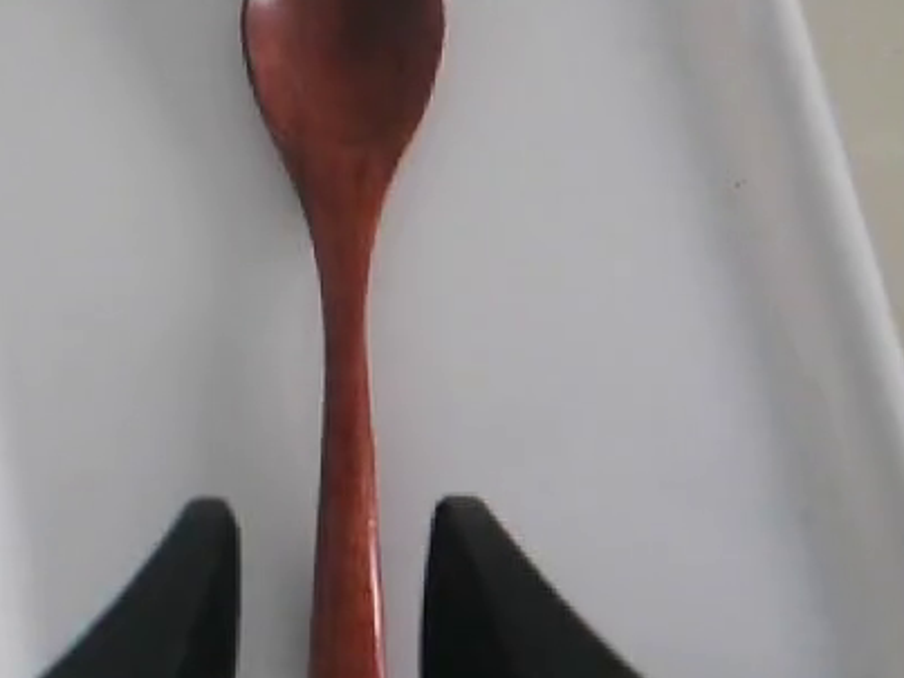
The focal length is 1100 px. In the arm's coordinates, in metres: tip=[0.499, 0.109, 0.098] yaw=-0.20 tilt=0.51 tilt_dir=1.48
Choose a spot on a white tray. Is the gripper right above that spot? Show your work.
White tray: at (631, 331)
Going straight down, the gripper lands at: (356, 522)
Offset right in the picture: about 0.056 m
Offset up in the picture: about 0.040 m
Picture right, in the arm's axes = (cos(yaw), sin(yaw)) = (cos(-0.20), sin(-0.20)) = (0.980, -0.199)
Picture up, in the arm's axes = (-sin(yaw), cos(yaw)) = (0.199, 0.980)
Move = offset right * picture right + offset up * picture up = 0.056 * (0.980, -0.199) + 0.040 * (0.199, 0.980) = (0.063, 0.028) m
Target = tip + move = (0.499, 0.109) + (0.063, 0.028) = (0.562, 0.137) m
Distance to move = sqrt(0.063^2 + 0.028^2) = 0.069 m
Lined up (within 0.02 m)? 0.069 >= 0.02, so no
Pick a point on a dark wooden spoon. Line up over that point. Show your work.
Dark wooden spoon: at (342, 21)
Going straight down, the gripper lands at: (356, 522)
Offset right in the picture: about -0.005 m
Offset up in the picture: about 0.099 m
Picture right, in the arm's axes = (cos(yaw), sin(yaw)) = (cos(-0.20), sin(-0.20)) = (0.980, -0.199)
Picture up, in the arm's axes = (-sin(yaw), cos(yaw)) = (0.199, 0.980)
Move = offset right * picture right + offset up * picture up = -0.005 * (0.980, -0.199) + 0.099 * (0.199, 0.980) = (0.015, 0.098) m
Target = tip + move = (0.499, 0.109) + (0.015, 0.098) = (0.514, 0.207) m
Distance to move = sqrt(0.015^2 + 0.098^2) = 0.099 m
Lined up before the move (within 0.02 m)? 0.099 >= 0.02, so no
